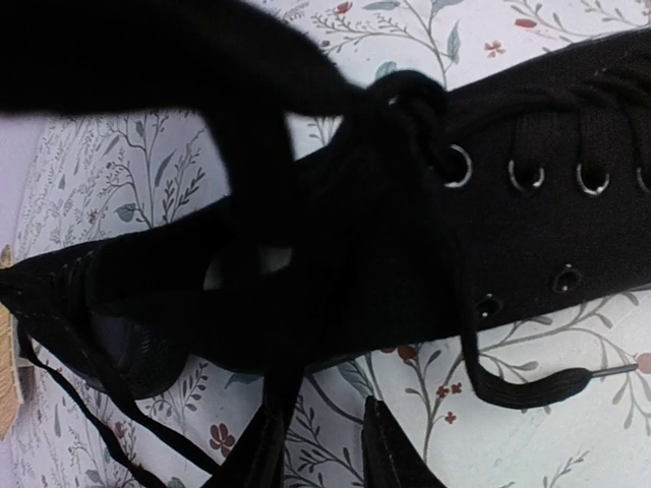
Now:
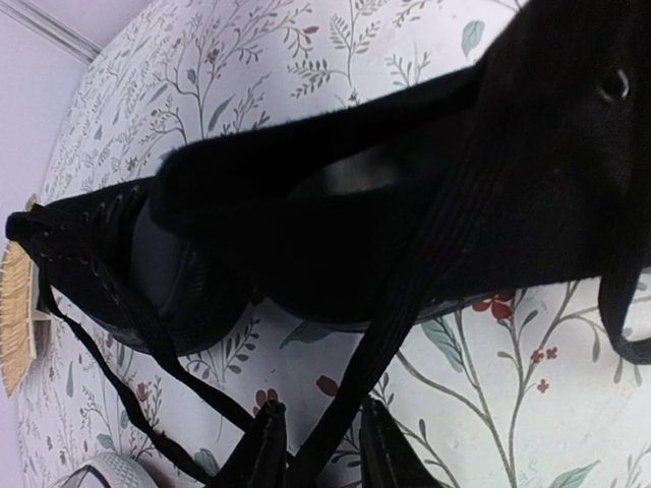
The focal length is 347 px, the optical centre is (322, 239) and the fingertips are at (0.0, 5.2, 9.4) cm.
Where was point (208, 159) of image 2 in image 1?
[127, 255]
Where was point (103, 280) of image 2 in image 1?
[72, 335]
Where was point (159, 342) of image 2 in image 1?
[119, 391]
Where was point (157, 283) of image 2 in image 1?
[113, 341]
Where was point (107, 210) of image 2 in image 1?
[69, 273]
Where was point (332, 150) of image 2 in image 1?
[232, 232]
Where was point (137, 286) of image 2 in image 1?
[98, 342]
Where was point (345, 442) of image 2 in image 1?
[285, 467]
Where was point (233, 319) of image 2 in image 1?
[179, 368]
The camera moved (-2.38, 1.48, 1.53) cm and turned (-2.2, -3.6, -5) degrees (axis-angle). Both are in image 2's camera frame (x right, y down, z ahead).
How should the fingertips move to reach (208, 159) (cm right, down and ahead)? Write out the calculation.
Match in image 1: (127, 255)
Lens distortion: large, but it has little effect on this depth
Corrected for the turn = (127, 255) rotated by (2.2, 3.6, 5) degrees = (155, 226)
Parallax in y = 226 − 159 = 67 px
Pixels from centre = 226 − 239 = -13 px
Depth = (focal length × move down − pixels from centre × move ahead) ÷ parallax = (347 × 1.48 − (-13) × 1.53) ÷ 67 = (513.56 − (-19.89)) ÷ 67 = 533.45 ÷ 67 = 8.0 cm
Right of the camera ≈ -2.8 cm
Down from the camera ≈ -1.9 cm
From the fingertips = (right, down, depth) − fingertips = (-2.8, -1.9, 8.0) − (0.0, 5.2, 9.4) = (-2.8, -7.1, -1.4) cm
Is that point where the fingertips would close? no
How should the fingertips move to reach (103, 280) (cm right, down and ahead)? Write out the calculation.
Match in image 1: (72, 335)
Lens distortion: too large to triangulate
Depth ≈ 14.9 cm
Right of the camera ≈ -11.0 cm
Down from the camera ≈ 2.0 cm
From the fingertips = (right, down, depth) − fingertips = (-11.0, 2.0, 14.9) − (0.0, 5.2, 9.4) = (-11.0, -3.2, 5.5) cm
Is that point where the fingertips would close? no
